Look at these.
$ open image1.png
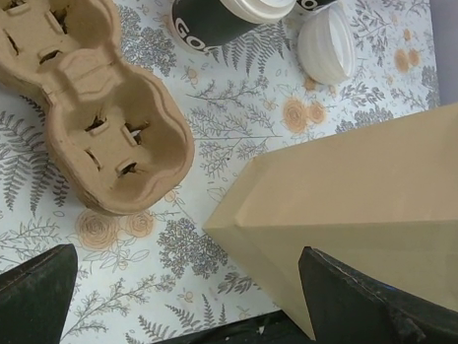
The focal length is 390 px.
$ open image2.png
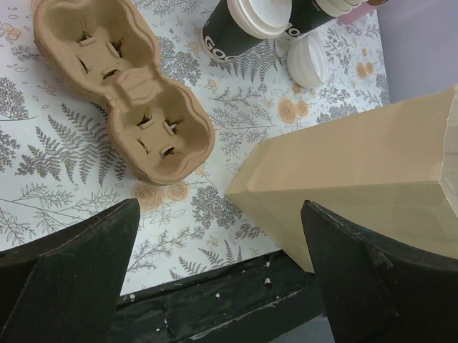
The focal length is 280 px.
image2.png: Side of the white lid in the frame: right.
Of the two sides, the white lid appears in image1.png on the right.
